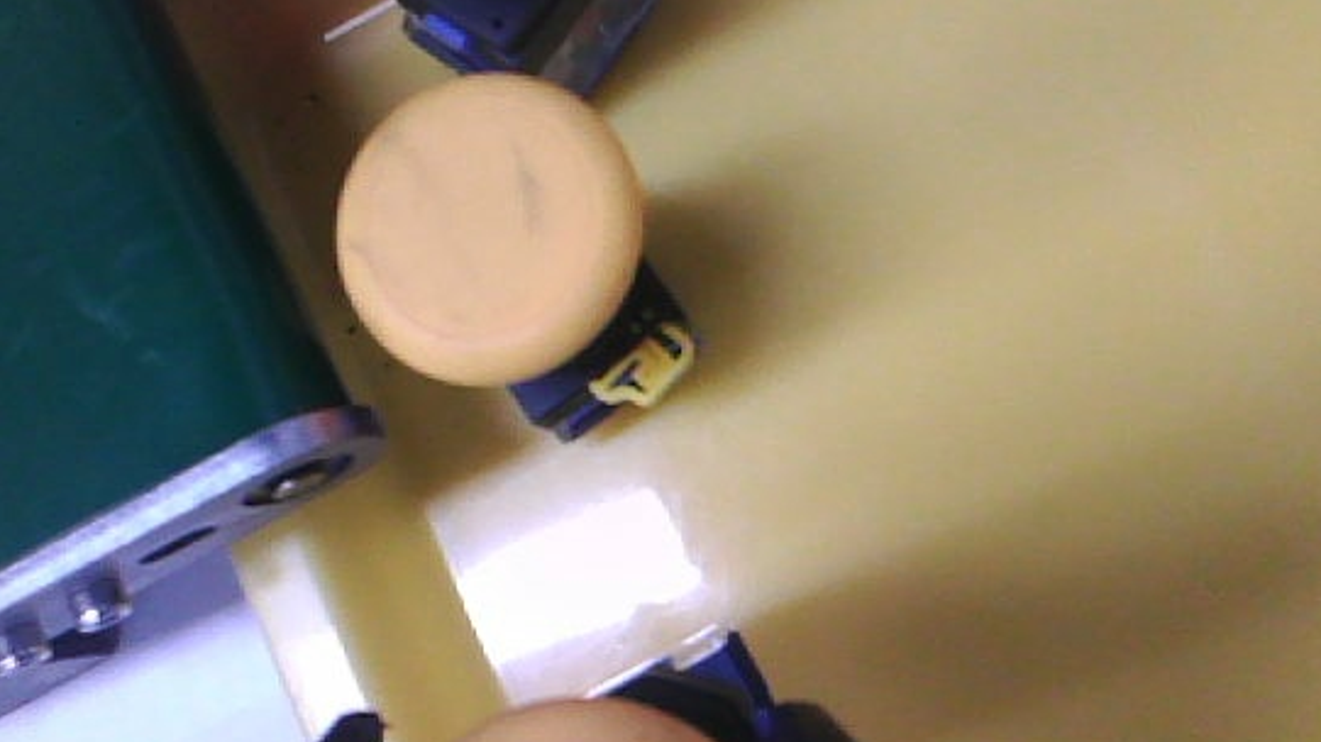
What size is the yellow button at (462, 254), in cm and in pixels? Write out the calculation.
Real span ≈ 3.8 cm
Edges: (378, 339), (599, 118)
Span in the image = √((599 - 378)² + (339 - 118)²) = 313 px
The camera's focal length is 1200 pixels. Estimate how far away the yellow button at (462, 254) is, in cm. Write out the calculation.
Depth = focal length · real span / span in the image = 1200 · 3.8 / 313 = 14.6 cm
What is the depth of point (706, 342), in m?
0.214
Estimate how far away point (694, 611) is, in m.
0.212
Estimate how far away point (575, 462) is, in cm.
21.7
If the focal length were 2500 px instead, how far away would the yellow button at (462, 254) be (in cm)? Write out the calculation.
Depth = focal length · real span / span in the image = 2500 · 3.8 / 313 = 30.4 cm
